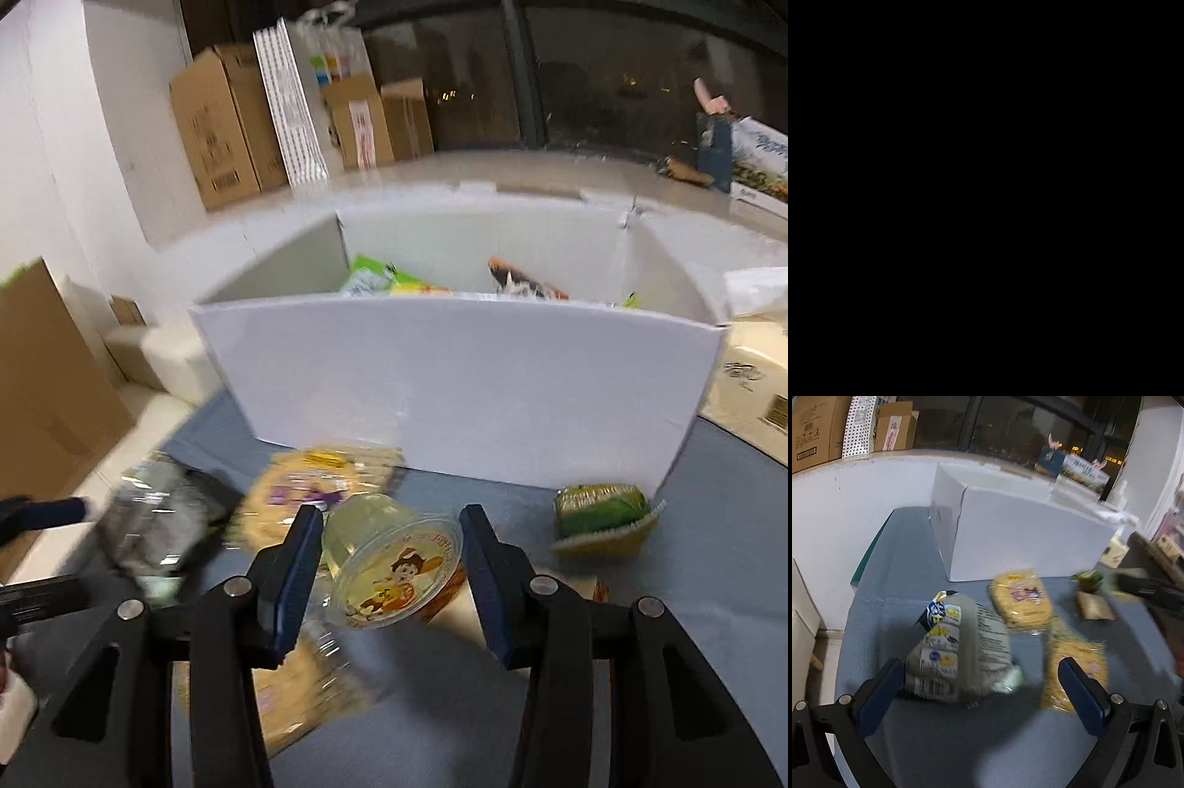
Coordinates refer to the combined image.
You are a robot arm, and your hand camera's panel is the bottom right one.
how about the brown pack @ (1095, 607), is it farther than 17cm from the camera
Yes
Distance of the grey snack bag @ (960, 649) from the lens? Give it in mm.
122mm
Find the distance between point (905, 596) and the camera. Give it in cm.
19.9cm
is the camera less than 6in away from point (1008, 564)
No
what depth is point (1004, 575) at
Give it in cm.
24.1cm
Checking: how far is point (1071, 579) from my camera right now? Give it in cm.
31.9cm
